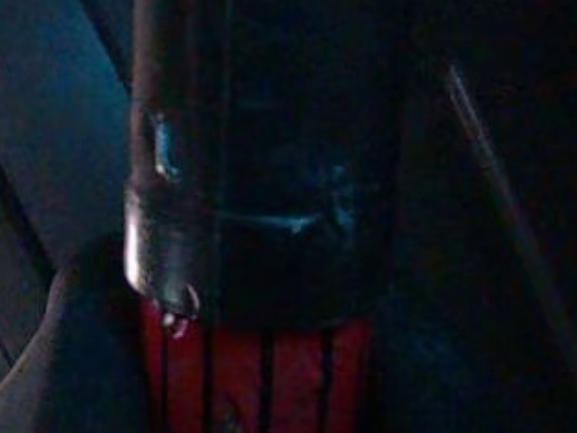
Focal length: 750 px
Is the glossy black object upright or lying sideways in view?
upright in view
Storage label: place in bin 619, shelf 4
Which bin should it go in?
bin 619
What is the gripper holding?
can't tell, too dark
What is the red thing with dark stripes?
It's the red, dark-striped lower part below a glossy black cover, but its exact use is unclear.
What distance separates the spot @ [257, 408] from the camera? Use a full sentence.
The spot @ [257, 408] sits 0.063 m from the camera.
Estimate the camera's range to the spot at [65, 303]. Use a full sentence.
The range from the camera to the spot at [65, 303] is 0.070 m.
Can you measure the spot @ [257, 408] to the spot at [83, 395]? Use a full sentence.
A straight line from the spot @ [257, 408] to the spot at [83, 395] would be 0.014 m long.
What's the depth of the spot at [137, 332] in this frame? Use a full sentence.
From the look of it, the spot at [137, 332] is 0.068 m from the camera.
